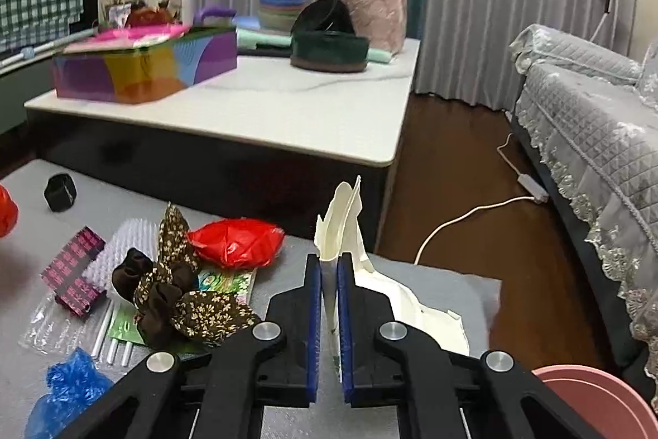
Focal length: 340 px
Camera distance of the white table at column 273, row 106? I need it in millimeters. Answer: 389 millimeters
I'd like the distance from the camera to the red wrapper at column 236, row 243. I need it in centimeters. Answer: 27.8 centimeters
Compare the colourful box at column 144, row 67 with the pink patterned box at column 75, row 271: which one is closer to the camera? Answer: The pink patterned box
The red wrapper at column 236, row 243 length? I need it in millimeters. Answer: 83 millimeters
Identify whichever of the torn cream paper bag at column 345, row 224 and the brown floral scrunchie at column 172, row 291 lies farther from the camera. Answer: The brown floral scrunchie
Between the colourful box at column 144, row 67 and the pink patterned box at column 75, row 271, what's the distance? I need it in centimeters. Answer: 25.5 centimeters
